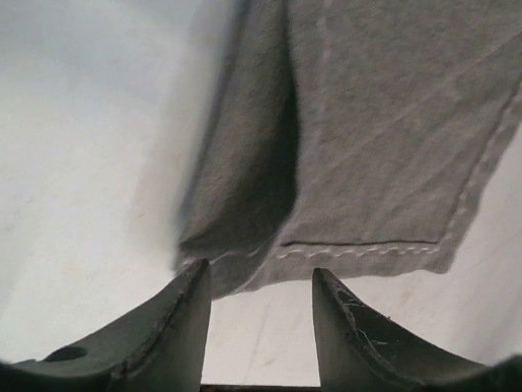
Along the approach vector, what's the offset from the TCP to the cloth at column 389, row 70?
13.4 centimeters

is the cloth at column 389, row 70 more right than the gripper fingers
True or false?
true

